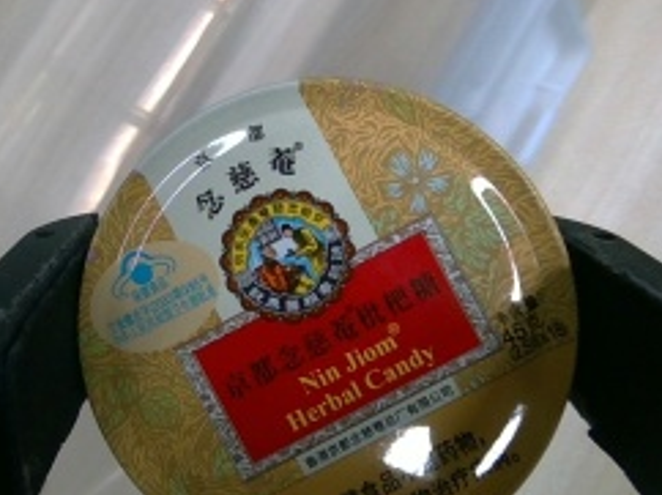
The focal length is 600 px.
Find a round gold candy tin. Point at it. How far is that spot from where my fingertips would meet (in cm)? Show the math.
Where the fingertips would meet: at (313, 253), depth: about 11.4 cm
Round gold candy tin: at (329, 307), depth: about 7.8 cm
Forward = object depth - fingertip depth = 7.8 - 11.4 = -3.6 cm
Right of the fingertips: about -0.1 cm
Down from the fingertips: about 0.5 cm
Total distance = sqrt(forward^2 + right^2 + down^2) = sqrt((-3.6)^2 + (-0.1)^2 + 0.5^2) = 3.6 cm
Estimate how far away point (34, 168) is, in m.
0.244
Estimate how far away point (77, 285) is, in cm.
8.6
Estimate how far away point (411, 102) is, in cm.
7.9
